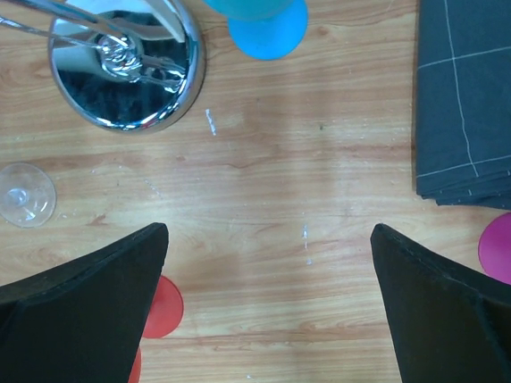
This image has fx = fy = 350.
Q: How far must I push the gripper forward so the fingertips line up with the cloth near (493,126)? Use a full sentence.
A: Ignoring sideways offset, the cloth near (493,126) is ahead of the fingertips along the tool axis by 6.2 inches.
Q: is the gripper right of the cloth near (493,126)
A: No
